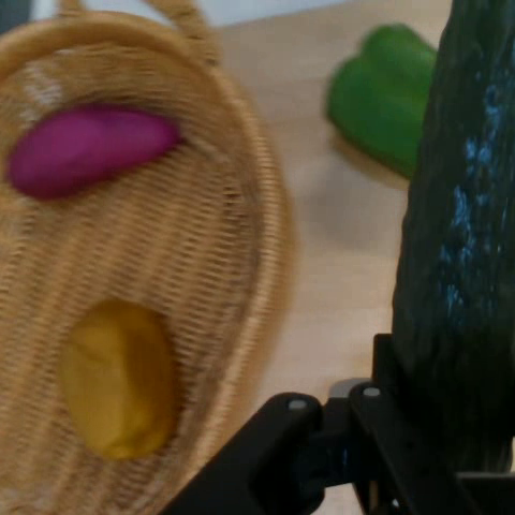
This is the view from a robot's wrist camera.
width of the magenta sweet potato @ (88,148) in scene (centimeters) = 4.6
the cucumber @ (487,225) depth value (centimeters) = 14.1
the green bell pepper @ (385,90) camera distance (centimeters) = 32.3
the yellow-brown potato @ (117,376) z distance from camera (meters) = 0.369
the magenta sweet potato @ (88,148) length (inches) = 3.8
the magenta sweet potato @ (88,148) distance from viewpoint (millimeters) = 386
